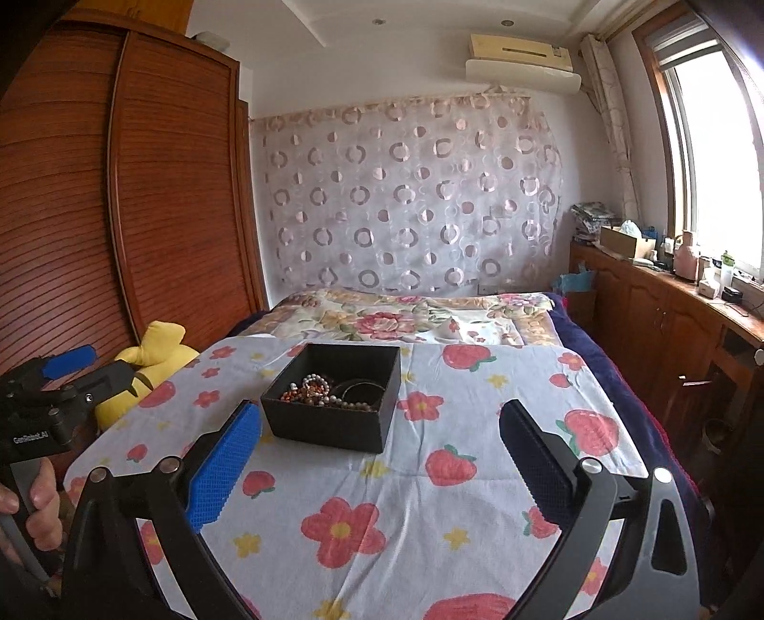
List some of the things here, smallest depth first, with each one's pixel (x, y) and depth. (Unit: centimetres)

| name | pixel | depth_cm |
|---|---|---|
| floral blanket | [442, 523] | 19.1 |
| black box | [358, 430] | 26.4 |
| yellow plush toy | [160, 353] | 62.6 |
| floral blanket | [515, 319] | 115.9 |
| wooden cabinet | [610, 306] | 135.7 |
| blue plastic bag | [582, 281] | 154.2 |
| cardboard box | [580, 305] | 155.2 |
| patterned curtain | [444, 197] | 193.1 |

